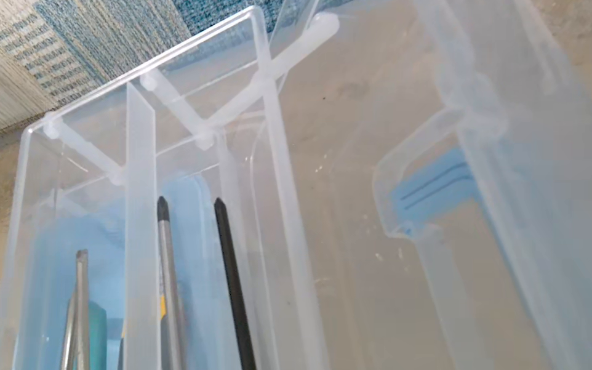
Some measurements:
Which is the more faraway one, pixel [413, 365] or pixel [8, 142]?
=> Pixel [8, 142].
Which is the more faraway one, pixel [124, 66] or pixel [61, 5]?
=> Pixel [124, 66].
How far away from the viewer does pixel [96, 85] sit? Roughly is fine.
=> 47 centimeters.
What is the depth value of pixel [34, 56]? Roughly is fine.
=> 42 centimeters.
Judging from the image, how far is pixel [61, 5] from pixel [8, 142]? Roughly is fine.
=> 20 centimeters.
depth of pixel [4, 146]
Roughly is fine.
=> 47 centimeters.
